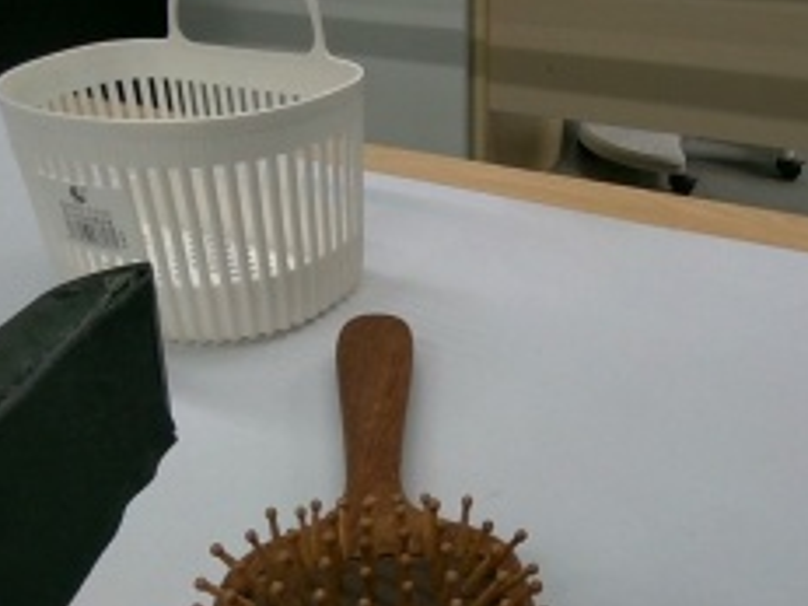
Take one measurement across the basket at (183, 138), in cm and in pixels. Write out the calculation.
True size ≈ 15.2 cm
Edge pixels: (45, 246), (359, 68)
Apparent size = √((359 − 45)² + (246 − 68)²) = 361 px
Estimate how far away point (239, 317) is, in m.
0.311
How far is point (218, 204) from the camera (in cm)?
28.5
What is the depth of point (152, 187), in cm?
27.8
